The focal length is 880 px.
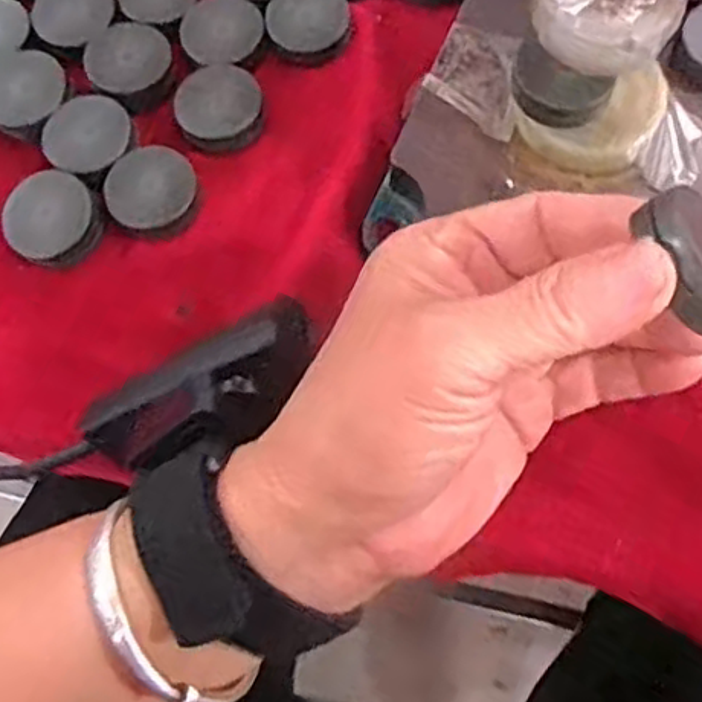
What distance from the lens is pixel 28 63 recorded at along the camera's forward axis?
0.34 meters

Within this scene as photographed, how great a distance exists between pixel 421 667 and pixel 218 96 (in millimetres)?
789

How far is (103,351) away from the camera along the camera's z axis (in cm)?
31.3

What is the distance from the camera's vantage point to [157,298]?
31.7cm

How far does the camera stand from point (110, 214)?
0.32 meters

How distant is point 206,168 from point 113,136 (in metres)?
0.04

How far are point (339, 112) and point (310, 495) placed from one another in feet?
0.56

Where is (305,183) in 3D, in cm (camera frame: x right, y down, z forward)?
(-1.6, -6.4, 32.5)

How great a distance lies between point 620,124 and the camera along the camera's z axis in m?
0.28

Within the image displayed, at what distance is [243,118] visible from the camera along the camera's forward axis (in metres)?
0.33

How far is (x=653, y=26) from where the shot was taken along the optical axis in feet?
0.75

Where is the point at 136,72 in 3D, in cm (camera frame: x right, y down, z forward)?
(-8.2, -10.9, 33.2)

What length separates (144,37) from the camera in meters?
0.34

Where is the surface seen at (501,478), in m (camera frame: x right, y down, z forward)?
(0.040, 0.032, 0.238)

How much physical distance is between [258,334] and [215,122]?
11.5 cm

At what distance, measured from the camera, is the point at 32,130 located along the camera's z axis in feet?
1.08
